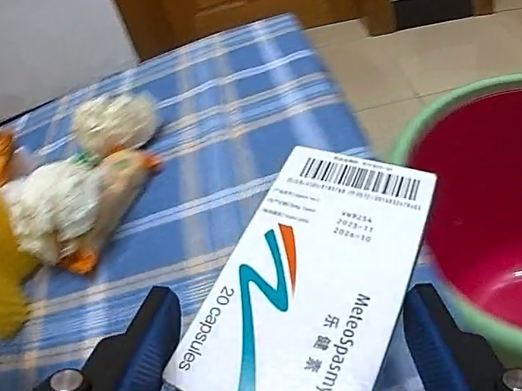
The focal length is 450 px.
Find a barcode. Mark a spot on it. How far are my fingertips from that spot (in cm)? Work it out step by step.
Where the fingertips would meet: at (293, 303), depth: about 12.9 cm
Barcode: at (330, 171), depth: about 13.6 cm
Ahead = object depth - fingertip depth = 13.6 - 12.9 = 0.7 cm
Right of the fingertips: about 1.1 cm
Down from the fingertips: about -3.9 cm
Distance = sqrt(ahead^2 + right^2 + down^2) = sqrt(0.7^2 + 1.1^2 + (-3.9)^2) = 4.1 cm
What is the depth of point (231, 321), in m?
0.106
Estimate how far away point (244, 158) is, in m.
0.300
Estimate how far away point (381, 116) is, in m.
1.265
